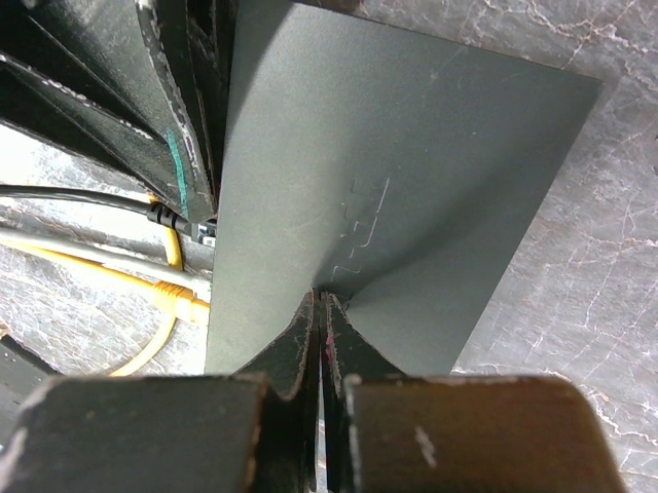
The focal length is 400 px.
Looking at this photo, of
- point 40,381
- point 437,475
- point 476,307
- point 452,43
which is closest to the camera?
point 437,475

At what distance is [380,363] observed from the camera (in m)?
0.09

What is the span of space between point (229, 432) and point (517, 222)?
0.391 feet

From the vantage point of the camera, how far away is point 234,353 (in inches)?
6.80

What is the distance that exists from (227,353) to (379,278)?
7.7 cm

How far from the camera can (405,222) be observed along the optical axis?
5.16 inches

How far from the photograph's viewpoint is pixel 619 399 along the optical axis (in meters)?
0.17

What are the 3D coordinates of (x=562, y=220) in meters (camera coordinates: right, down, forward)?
(0.084, -0.010, 0.142)

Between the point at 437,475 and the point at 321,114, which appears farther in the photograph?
the point at 321,114

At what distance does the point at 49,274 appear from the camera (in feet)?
0.71

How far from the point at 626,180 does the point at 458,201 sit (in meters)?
0.06

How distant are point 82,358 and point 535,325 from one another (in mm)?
254

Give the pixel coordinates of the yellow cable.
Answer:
(170, 298)

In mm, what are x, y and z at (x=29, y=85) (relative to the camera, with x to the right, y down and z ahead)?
(-81, -44, 109)

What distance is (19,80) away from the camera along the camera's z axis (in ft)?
0.35

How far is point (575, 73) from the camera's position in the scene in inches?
4.29

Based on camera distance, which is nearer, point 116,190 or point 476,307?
point 476,307

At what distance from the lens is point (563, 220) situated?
0.14 meters
